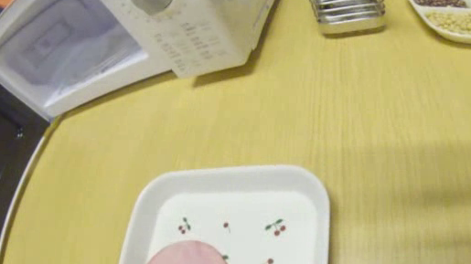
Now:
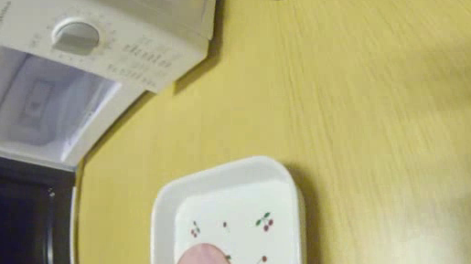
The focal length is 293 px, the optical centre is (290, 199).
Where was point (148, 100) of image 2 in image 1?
[162, 81]
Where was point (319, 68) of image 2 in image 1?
[348, 112]
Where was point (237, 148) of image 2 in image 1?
[246, 156]
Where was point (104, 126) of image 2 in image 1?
[105, 90]
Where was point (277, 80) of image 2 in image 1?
[305, 110]
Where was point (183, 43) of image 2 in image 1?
[232, 43]
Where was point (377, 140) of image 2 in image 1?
[382, 187]
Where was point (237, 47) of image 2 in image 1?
[272, 67]
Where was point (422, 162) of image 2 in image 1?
[414, 214]
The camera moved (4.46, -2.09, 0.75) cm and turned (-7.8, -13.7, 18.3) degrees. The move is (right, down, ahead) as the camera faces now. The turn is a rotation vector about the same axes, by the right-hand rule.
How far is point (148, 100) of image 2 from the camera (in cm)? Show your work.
In image 1: (162, 81)
Lens distortion: too large to triangulate
Depth by eye ≈ 33.8 cm
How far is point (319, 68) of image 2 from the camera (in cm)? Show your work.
In image 1: (348, 112)
Lens distortion: too large to triangulate
Depth by eye ≈ 19.3 cm
